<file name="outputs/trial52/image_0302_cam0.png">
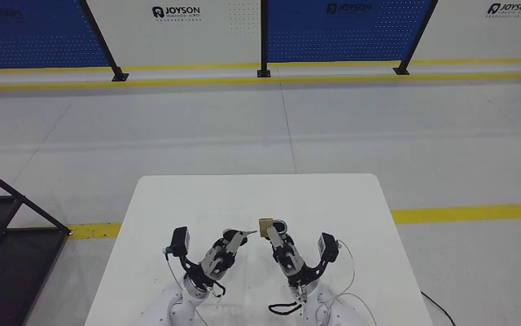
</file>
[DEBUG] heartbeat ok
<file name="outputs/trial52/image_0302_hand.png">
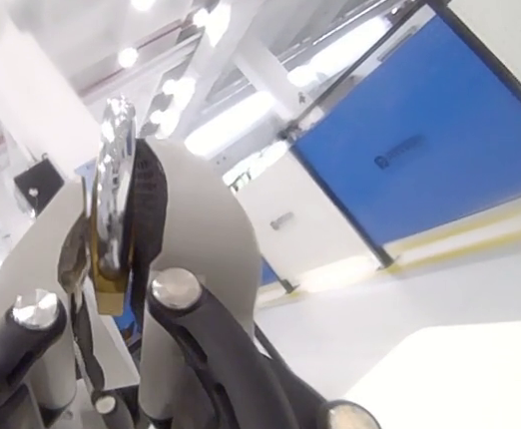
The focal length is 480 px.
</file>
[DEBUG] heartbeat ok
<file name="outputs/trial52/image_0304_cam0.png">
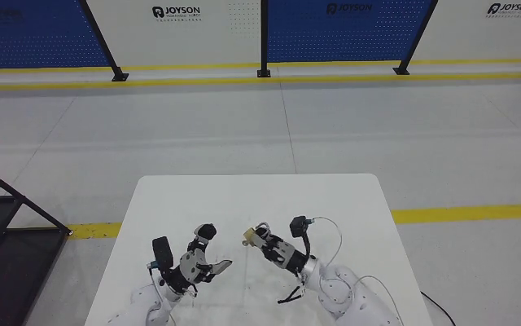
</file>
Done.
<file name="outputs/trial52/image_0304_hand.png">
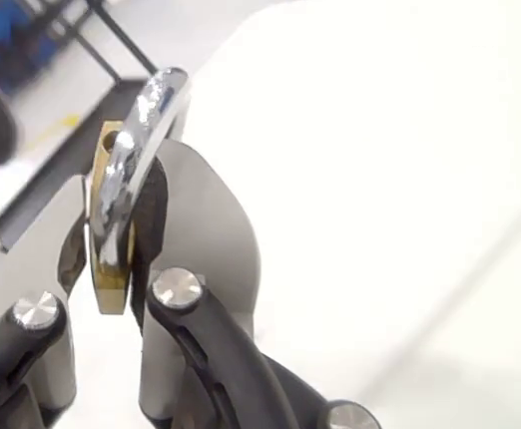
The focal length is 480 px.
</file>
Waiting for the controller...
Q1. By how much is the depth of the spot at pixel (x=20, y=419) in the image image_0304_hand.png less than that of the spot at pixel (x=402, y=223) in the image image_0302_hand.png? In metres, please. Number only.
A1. 3.08

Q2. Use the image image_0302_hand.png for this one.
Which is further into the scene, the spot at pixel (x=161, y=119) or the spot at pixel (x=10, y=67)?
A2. spot at pixel (x=161, y=119)

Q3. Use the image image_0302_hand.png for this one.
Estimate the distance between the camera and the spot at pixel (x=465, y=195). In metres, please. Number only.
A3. 2.76

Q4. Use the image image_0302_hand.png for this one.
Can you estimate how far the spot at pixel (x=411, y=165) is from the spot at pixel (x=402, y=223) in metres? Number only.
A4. 0.45

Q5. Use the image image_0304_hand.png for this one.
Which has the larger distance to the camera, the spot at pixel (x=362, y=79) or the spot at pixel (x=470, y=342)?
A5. spot at pixel (x=362, y=79)

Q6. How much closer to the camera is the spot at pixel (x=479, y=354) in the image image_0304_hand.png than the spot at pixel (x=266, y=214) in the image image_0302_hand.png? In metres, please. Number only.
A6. 3.60

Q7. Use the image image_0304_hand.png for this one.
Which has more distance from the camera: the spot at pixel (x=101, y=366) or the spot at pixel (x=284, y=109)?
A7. spot at pixel (x=284, y=109)

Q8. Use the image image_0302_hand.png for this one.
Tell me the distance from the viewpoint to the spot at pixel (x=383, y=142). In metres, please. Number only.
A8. 2.84

